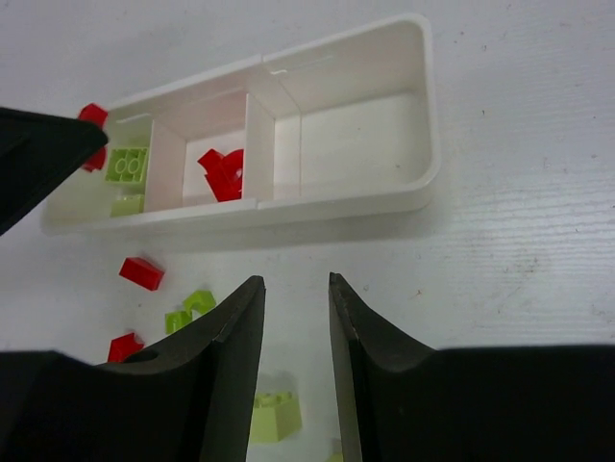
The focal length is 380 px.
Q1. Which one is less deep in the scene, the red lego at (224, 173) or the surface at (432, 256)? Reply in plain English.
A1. The nearer to the camera, of the red lego at (224, 173) and the surface at (432, 256), is the surface at (432, 256).

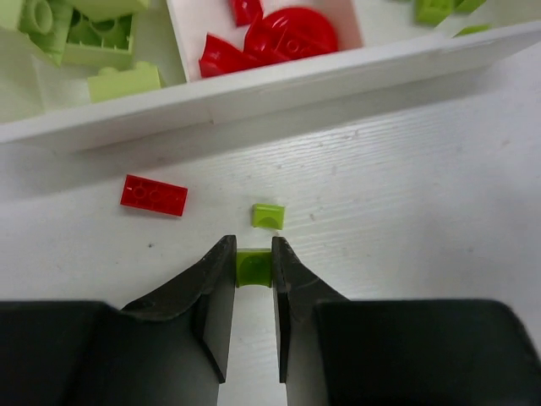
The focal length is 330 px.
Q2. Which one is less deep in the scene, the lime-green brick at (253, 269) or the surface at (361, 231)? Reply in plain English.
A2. The nearer to the camera, of the lime-green brick at (253, 269) and the surface at (361, 231), is the lime-green brick at (253, 269).

